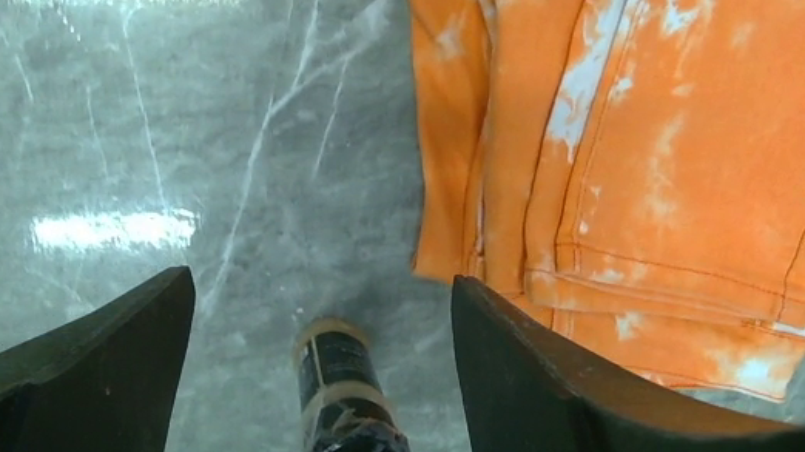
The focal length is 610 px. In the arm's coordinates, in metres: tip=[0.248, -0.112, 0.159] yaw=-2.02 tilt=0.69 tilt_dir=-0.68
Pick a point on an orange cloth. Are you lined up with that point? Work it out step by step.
Orange cloth: pixel (628, 59)
Spot straight below the gripper: (281, 186)
Error right in the picture ~ 0.153 m
Error up in the picture ~ 0.061 m
Picture right, in the arm's axes = (cos(yaw), sin(yaw)) = (cos(-2.02), sin(-2.02)) = (-0.434, -0.901)
Picture up, in the arm's axes = (-sin(yaw), cos(yaw)) = (0.901, -0.434)
Move = error right * picture right + error up * picture up = 0.153 * (-0.434, -0.901) + 0.061 * (0.901, -0.434) = (-0.011, -0.164) m
Goal = tip + move = (0.248, -0.112) + (-0.011, -0.164) = (0.237, -0.276) m
Distance to move = sqrt((-0.011)**2 + (-0.164)**2) = 0.164 m
Lined up (within 0.02 m)? 0.164 >= 0.02, so no
